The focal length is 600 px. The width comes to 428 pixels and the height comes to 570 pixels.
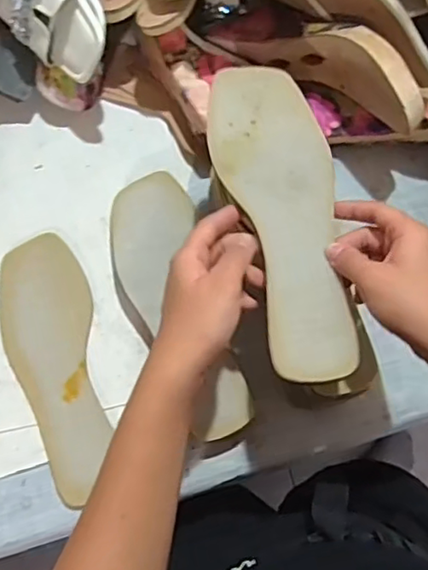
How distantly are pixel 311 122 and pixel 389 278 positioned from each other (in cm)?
14.3

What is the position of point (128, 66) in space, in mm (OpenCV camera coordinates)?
(-92, -236, 635)

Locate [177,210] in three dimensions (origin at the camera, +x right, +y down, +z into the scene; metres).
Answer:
(-0.033, -0.070, 0.556)

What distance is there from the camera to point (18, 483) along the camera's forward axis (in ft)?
1.72

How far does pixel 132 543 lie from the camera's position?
0.34 metres

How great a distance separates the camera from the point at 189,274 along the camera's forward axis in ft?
1.28

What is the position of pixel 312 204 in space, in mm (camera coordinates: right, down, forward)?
(72, -59, 432)

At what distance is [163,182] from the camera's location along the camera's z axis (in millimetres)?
563

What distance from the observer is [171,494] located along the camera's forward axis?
36.5 cm

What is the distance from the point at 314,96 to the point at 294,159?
187 millimetres

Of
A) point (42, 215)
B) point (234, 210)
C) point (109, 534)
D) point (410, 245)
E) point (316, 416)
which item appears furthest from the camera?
point (42, 215)

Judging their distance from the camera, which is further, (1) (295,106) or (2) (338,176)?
(2) (338,176)

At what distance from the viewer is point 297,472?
49.07 inches

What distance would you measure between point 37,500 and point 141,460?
0.22 m

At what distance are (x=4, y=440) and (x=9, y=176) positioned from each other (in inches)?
10.17

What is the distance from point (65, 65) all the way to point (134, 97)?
0.09 metres

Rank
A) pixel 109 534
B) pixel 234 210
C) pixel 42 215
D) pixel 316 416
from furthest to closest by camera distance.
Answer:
pixel 42 215 > pixel 316 416 > pixel 234 210 > pixel 109 534

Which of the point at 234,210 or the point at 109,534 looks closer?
the point at 109,534

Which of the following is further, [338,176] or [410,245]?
[338,176]

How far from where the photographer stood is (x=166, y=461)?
14.03 inches

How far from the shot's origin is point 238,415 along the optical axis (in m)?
0.51

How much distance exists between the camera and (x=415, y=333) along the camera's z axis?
1.205 ft

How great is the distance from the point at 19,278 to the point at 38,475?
0.17 m
